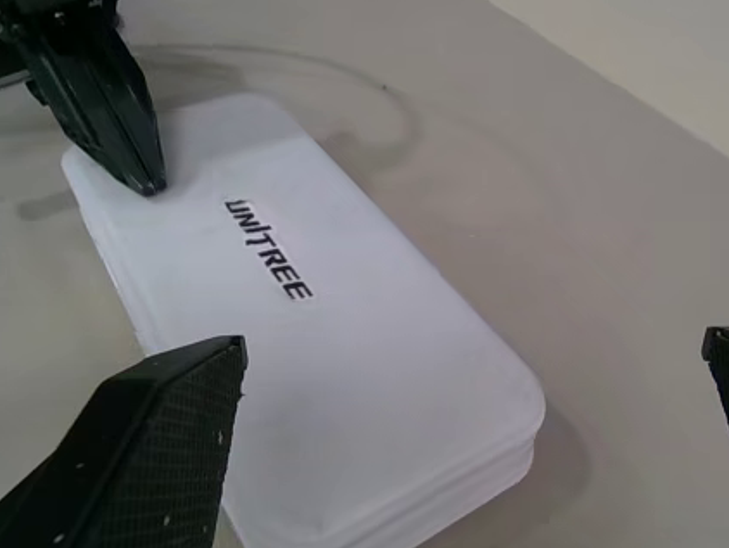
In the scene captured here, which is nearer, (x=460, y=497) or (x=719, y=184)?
(x=460, y=497)

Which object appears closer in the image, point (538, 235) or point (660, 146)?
point (538, 235)

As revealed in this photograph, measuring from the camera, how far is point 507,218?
0.894ft

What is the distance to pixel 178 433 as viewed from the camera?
0.257 feet

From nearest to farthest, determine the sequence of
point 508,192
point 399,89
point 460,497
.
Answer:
1. point 460,497
2. point 508,192
3. point 399,89

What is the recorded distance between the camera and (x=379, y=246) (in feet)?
0.74

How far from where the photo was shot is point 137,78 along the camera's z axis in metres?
0.26

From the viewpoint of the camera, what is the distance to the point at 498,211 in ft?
0.90

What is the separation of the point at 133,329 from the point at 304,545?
10.8 centimetres

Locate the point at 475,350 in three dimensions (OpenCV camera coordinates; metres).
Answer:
(0.032, 0.022, 0.193)

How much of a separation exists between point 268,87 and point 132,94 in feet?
0.35

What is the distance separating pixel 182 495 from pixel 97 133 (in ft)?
0.62

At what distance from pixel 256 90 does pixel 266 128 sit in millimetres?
71

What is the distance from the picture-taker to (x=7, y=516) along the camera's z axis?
2.44 inches

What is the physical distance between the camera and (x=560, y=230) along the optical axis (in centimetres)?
26.7

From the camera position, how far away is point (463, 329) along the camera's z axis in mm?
199

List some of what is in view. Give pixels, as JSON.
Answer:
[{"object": "case", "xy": [330, 355]}]

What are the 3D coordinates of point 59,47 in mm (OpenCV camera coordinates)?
(-105, -78, 248)
